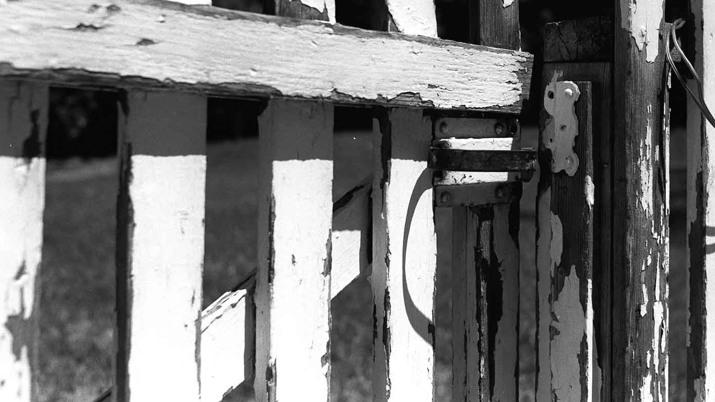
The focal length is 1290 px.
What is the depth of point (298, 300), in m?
1.529
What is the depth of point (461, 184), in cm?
167.8
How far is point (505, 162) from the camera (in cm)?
172.0
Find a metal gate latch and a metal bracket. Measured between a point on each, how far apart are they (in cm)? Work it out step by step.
Metal gate latch: at (479, 161), depth ≈ 167.7 cm
Metal bracket: at (561, 125), depth ≈ 175.2 cm
Offset across the image ≈ 12.3 cm
Depth offset = 175.2 - 167.7 = 7.5 cm
Total distance = √(offset across the image² + depth offset²) = √(12.3² + 7.5²) = 14.4 cm
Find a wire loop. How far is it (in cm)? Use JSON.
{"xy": [705, 107], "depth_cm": 182.5}
